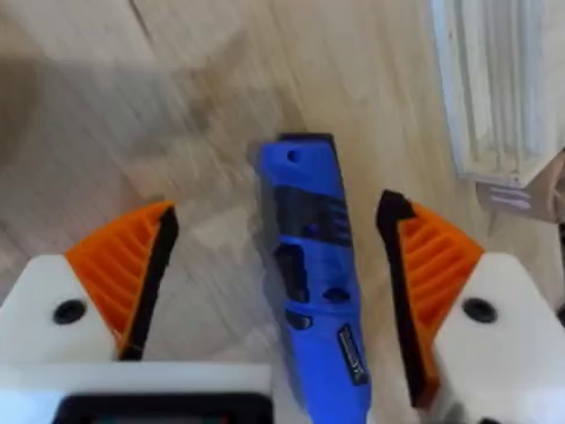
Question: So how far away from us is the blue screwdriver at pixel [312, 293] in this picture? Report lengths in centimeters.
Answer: It's roughly 23.2 centimeters from the lens.

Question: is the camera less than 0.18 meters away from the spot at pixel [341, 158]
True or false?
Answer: False.

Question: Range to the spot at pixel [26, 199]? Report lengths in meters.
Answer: That's 0.180 meters.

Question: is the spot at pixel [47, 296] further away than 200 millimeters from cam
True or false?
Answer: False.

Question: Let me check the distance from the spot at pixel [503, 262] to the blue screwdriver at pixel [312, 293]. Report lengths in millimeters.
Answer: Looks like 113 millimeters.

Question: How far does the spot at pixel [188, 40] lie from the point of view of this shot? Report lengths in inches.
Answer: Depth: 8.2 inches.

